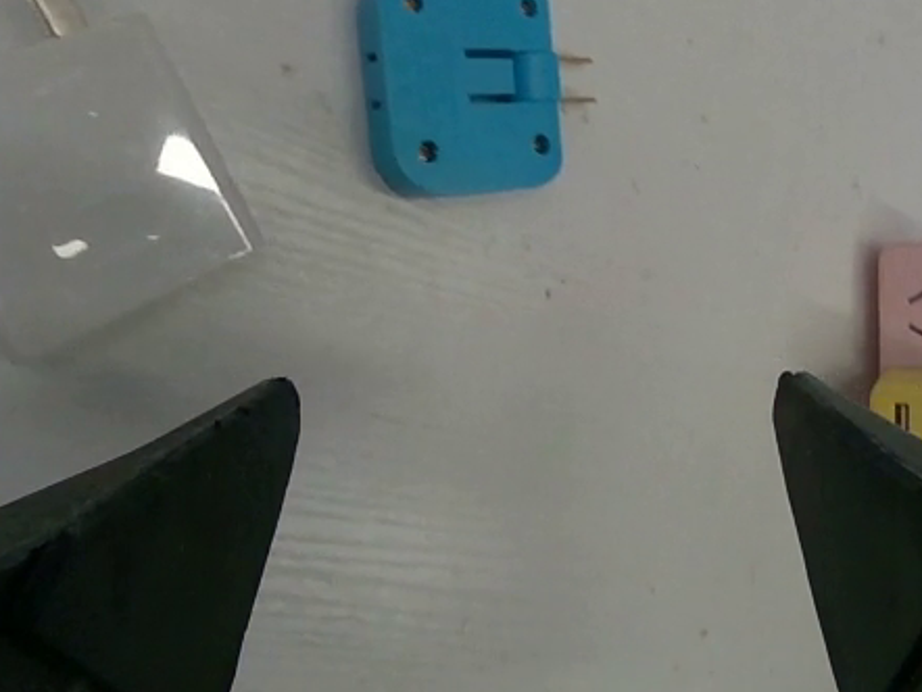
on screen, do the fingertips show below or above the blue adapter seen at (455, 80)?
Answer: below
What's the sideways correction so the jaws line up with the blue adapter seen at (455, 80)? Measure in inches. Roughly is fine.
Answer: left 1 inch
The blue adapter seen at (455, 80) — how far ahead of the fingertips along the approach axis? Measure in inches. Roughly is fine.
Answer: 4 inches
